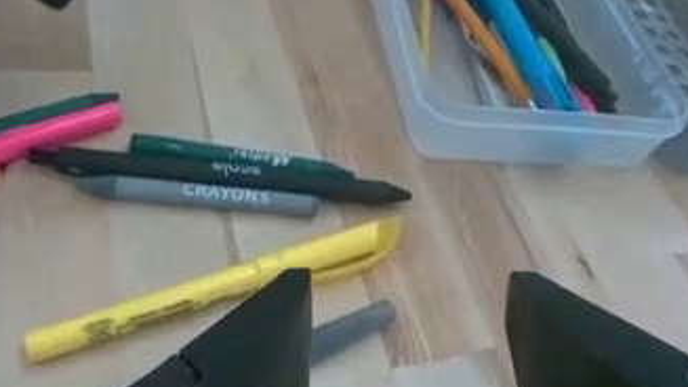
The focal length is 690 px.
Question: If you convert top-origin pixel y to y-up coordinates using y' = height - y, which has the larger y', the dark green pen at (146,144) or the yellow highlighter at (348,251)?
Answer: the dark green pen

Question: If a waterline drawn on the image rose steadily from its bottom edge, which of the yellow highlighter at (348,251) or the dark green pen at (146,144) would it reach first?
Answer: the yellow highlighter

Question: In this photo, which way should my eyes move to go from the black pen at (85,163) to the yellow highlighter at (348,251), right or left?
Answer: right

Question: If the black pen at (85,163) tows the yellow highlighter at (348,251) behind it, which way is the pair heading in the image, right or left?
Answer: left

Question: If the gripper slid straight sideways into the dark green pen at (146,144), which side of the dark green pen at (146,144), as the camera sees it, would not take the hit, left or right?
Answer: left

